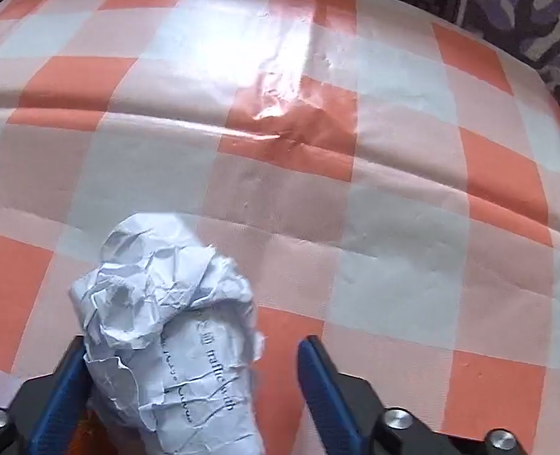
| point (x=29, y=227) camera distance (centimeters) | 14.0 |
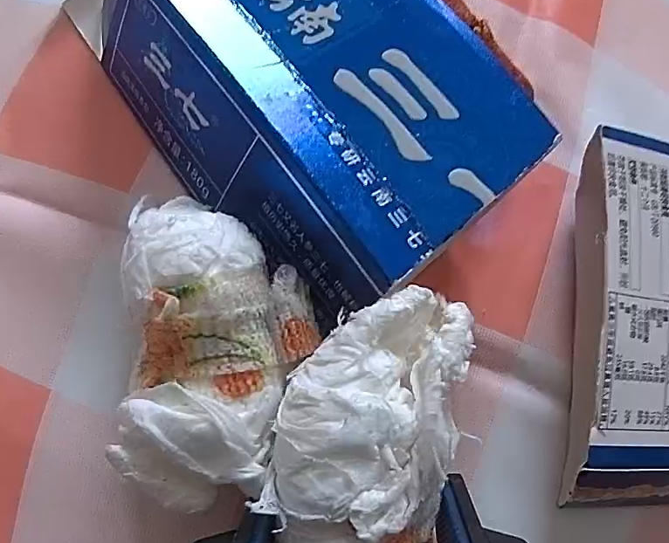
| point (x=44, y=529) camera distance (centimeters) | 11.4 |
